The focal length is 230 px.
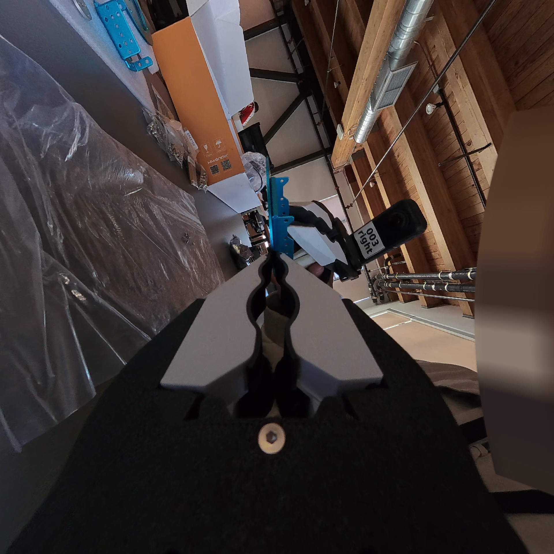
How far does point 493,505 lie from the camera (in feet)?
0.146

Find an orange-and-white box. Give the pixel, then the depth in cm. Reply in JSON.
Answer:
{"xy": [194, 99], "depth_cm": 43.6}

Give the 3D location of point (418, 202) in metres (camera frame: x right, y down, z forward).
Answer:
(2.540, -1.333, 4.171)

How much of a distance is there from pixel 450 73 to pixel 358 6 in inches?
93.26

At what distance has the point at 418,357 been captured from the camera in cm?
302.2

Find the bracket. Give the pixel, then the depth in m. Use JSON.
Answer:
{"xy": [282, 222], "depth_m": 0.134}

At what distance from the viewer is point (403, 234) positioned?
0.264m

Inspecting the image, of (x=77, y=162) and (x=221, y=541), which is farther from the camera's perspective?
(x=77, y=162)

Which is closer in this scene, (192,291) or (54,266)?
(54,266)

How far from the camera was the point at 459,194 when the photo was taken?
3.342 m

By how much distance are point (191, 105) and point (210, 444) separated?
1.800 ft

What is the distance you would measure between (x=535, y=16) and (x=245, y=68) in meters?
2.982

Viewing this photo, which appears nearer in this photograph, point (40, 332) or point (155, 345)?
point (155, 345)

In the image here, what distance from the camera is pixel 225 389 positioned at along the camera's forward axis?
66 mm

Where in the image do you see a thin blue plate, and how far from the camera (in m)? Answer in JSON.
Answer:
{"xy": [271, 204], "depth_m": 0.132}

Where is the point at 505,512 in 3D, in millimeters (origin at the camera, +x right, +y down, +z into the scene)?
(174, 179, 177)

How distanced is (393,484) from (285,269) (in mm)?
88

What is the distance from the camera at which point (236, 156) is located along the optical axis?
445 mm

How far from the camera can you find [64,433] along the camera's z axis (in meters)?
0.101

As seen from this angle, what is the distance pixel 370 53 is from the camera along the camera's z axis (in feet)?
10.252
